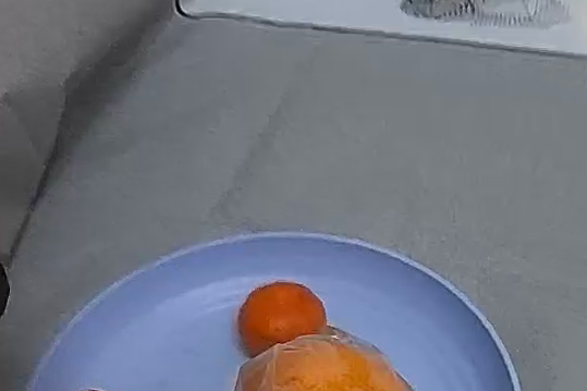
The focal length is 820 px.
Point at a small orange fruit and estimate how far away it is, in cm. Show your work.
Position in the image: (278, 314)
Opposite edges: (238, 328), (317, 298)
Apparent span = √((317 - 238)² + (328 - 298)²) = 85 px
Physical span ≈ 3.6 cm
Depth = focal length · physical span / apparent span = 820 · 3.6 / 85 = 34.7 cm
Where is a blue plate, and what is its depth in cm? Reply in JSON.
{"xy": [157, 344], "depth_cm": 35.9}
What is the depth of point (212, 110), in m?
0.504
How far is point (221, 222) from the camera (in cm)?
42.9
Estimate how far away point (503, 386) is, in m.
0.312
